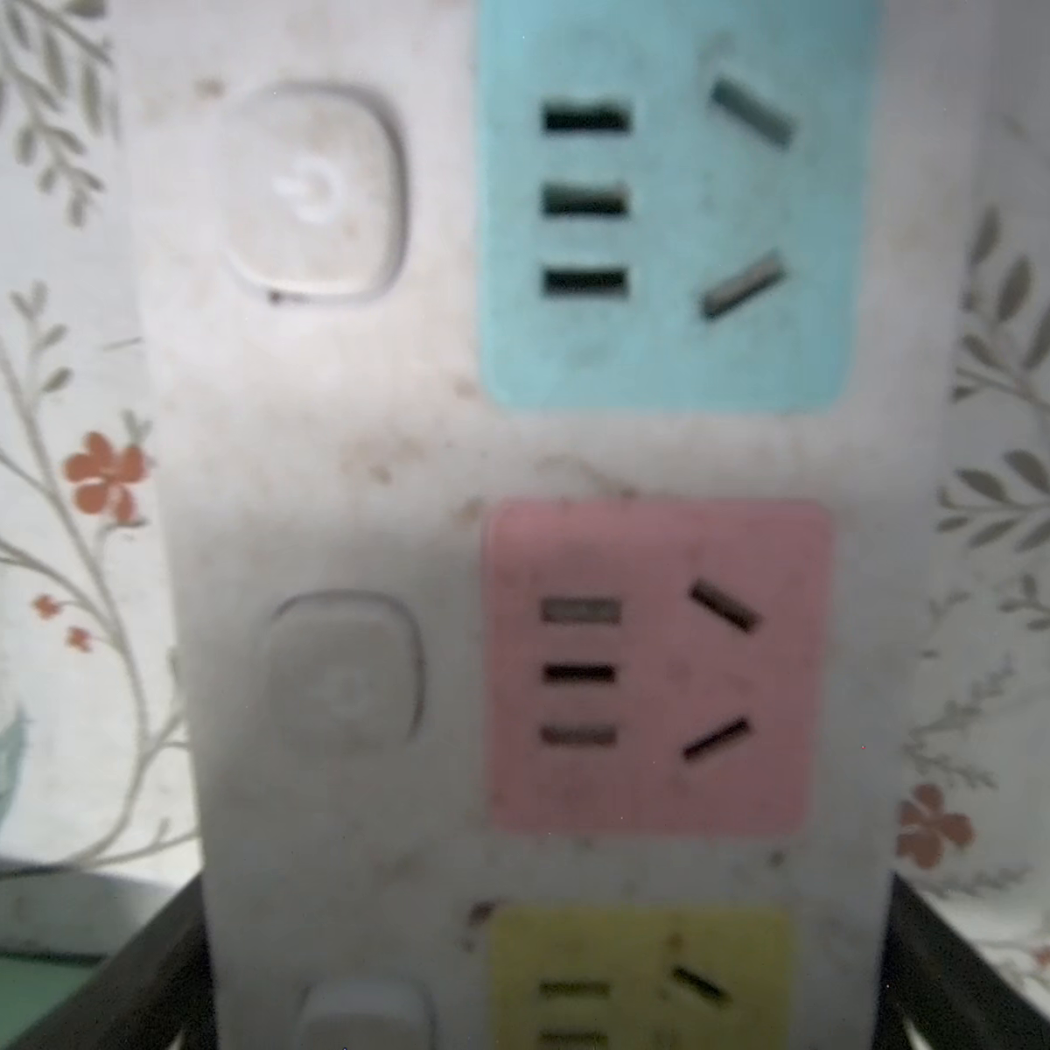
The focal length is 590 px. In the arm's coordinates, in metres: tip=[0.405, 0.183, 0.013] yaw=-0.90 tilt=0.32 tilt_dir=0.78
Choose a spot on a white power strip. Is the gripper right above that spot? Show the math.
White power strip: at (459, 891)
Spot straight below the gripper: (541, 847)
Error right in the picture ≈ -0.008 m
Error up in the picture ≈ 0.016 m (measured parallel to the ground, though from here the point appears below the landing spot)
Picture right, in the arm's axes = (cos(yaw), sin(yaw)) = (cos(-0.90), sin(-0.90)) = (0.622, -0.783)
Picture up, in the arm's axes = (-sin(yaw), cos(yaw)) = (0.783, 0.622)
Move = error right × picture right + error up × picture up = -0.008 × (0.622, -0.783) + 0.016 × (0.783, 0.622) = (0.008, 0.016) m
New position = tip + move = (0.405, 0.183) + (0.008, 0.016) = (0.413, 0.199) m
Distance to move = √(0.008² + 0.016²) = 0.018 m
Lined up (within 0.02 m)? 0.018 < 0.02, so yes
